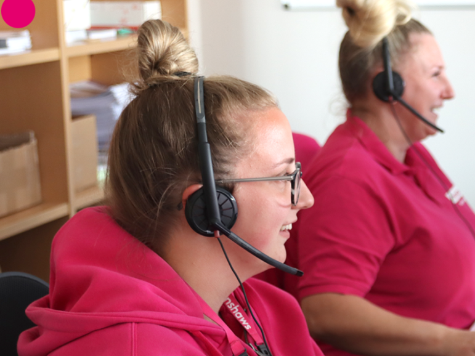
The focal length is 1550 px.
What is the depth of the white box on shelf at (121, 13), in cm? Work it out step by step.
Endpoints: (90, 14), (161, 13)
Physical size ≈ 14.7 cm
Size in the image = √((161 - 90)² + (14 - 13)²) = 71 px
Distance from the camera = focal length × physical size / size in the image = 1550 × 14.7 / 71 = 320.9 cm
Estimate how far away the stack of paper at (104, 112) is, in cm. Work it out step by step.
Endpoints: (101, 84), (101, 152)
Physical size ≈ 13.2 cm
Size in the image = 152 - 84 = 68 px
Distance from the camera = focal length × physical size / size in the image = 1550 × 13.2 / 68 = 300.9 cm
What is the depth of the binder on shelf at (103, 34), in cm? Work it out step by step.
Endpoints: (86, 34), (117, 33)
Physical size ≈ 5.9 cm
Size in the image = √((117 - 86)² + (34 - 33)²) = 31 px
Distance from the camera = focal length × physical size / size in the image = 1550 × 5.9 / 31 = 295.0 cm
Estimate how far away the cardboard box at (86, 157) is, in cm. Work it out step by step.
Endpoints: (83, 115), (85, 189)
Physical size ≈ 13.7 cm
Size in the image = √((85 - 83)² + (189 - 115)²) = 74 px
Distance from the camera = focal length × physical size / size in the image = 1550 × 13.7 / 74 = 287.0 cm
